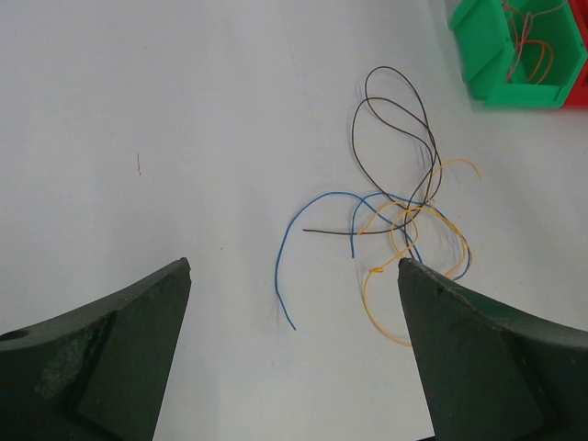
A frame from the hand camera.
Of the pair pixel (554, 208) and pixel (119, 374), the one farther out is pixel (554, 208).
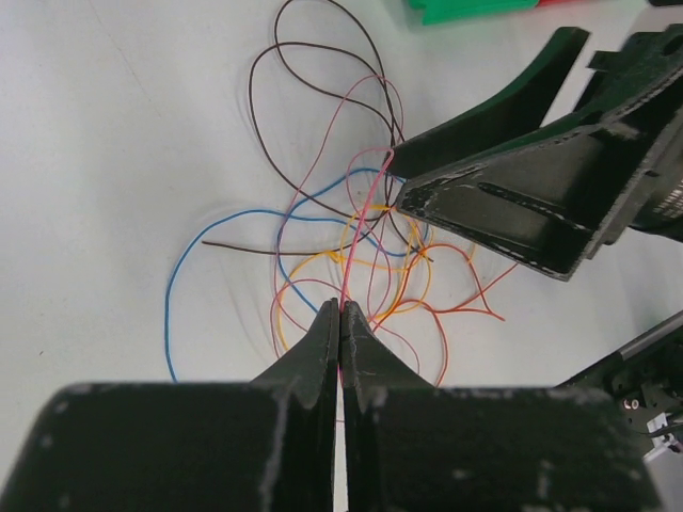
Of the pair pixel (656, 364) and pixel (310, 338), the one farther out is pixel (656, 364).
